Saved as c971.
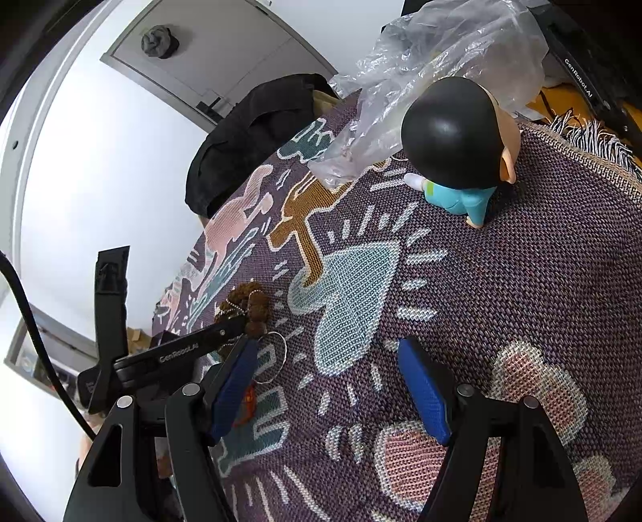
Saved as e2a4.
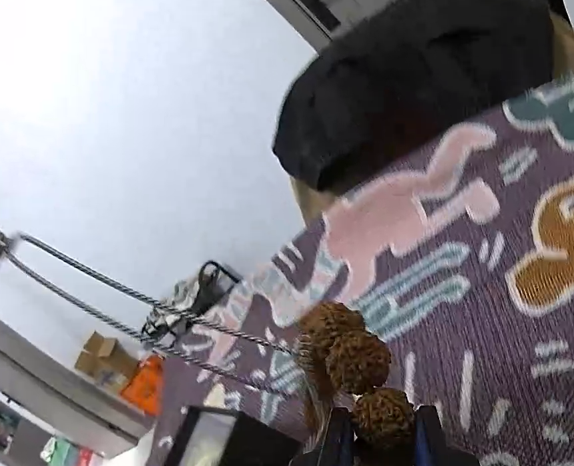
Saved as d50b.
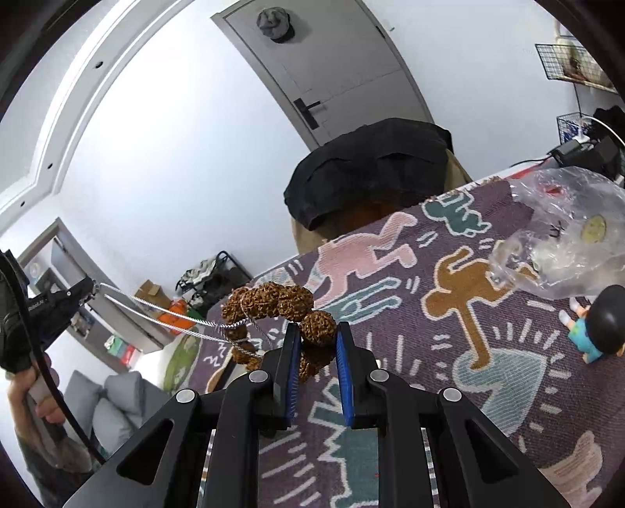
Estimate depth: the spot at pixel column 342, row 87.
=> 122.1 centimeters
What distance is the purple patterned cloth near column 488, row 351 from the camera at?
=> 21.0 centimeters
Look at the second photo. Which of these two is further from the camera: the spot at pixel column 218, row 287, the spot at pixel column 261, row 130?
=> the spot at pixel column 218, row 287
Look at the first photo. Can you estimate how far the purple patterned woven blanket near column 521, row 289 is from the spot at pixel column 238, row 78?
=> 173.6 centimeters
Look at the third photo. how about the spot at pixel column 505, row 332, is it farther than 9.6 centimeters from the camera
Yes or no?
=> yes
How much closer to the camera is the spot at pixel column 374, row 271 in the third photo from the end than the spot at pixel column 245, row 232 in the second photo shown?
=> 179.8 centimeters
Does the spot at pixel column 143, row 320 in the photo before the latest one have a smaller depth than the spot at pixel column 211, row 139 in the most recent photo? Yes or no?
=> no
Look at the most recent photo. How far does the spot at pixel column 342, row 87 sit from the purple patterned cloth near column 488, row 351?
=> 161.5 centimeters
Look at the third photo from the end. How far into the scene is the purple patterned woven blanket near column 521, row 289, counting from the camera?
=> 10.0 centimeters
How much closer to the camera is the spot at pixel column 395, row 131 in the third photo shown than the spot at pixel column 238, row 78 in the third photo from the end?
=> 57.8 centimeters
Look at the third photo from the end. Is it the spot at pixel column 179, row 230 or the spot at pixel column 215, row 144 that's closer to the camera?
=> the spot at pixel column 215, row 144
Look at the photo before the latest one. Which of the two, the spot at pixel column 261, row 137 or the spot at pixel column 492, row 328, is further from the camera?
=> the spot at pixel column 261, row 137
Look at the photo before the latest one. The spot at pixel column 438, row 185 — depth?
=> 37.9 centimeters
